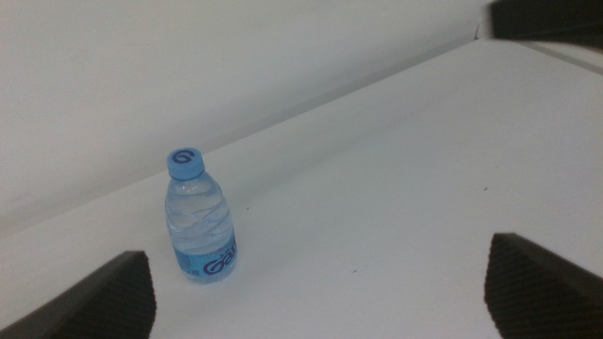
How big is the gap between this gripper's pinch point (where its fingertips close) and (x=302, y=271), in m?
0.39

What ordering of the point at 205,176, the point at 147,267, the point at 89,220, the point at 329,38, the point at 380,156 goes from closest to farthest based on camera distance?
the point at 147,267 < the point at 205,176 < the point at 89,220 < the point at 380,156 < the point at 329,38

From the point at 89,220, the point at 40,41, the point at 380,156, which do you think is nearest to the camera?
the point at 40,41

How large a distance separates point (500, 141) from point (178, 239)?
1.626 ft

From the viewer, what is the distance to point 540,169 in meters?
0.61

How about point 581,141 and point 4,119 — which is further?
point 581,141

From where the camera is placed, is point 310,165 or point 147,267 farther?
point 310,165

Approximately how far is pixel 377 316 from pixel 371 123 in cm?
34.0

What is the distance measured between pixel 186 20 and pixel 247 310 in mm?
387

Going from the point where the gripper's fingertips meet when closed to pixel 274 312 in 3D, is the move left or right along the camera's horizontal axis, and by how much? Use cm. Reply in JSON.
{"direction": "left", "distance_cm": 3.8}

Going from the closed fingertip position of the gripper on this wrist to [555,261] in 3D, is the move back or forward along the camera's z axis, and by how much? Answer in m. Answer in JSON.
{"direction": "back", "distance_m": 0.022}

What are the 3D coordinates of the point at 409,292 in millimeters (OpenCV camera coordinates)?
(115, 135, 477)

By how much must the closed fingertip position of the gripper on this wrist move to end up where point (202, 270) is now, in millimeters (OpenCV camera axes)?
(-119, 81, 353)

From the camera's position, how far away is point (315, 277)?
19.52 inches

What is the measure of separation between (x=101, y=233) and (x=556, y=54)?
894 mm

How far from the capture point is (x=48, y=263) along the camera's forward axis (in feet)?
1.71

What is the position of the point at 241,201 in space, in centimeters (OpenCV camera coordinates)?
(-8.9, 4.2, 58.8)

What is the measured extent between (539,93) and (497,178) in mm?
258

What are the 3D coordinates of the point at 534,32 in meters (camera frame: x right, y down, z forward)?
(0.124, -0.076, 0.232)

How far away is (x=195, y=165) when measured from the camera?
1.307 feet

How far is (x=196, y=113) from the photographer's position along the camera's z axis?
67.1cm

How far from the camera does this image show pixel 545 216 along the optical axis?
21.69 inches

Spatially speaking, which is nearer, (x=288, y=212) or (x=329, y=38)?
(x=288, y=212)

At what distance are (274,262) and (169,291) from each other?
0.407ft

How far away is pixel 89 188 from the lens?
0.64 metres

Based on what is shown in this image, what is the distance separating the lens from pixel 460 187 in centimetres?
59.0

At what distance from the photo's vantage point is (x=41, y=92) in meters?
0.53
